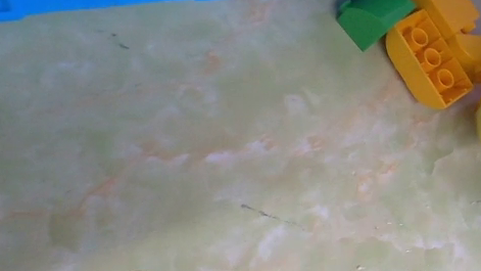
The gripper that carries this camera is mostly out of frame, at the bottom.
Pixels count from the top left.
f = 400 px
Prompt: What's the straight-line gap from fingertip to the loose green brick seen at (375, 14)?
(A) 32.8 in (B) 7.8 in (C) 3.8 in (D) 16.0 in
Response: B

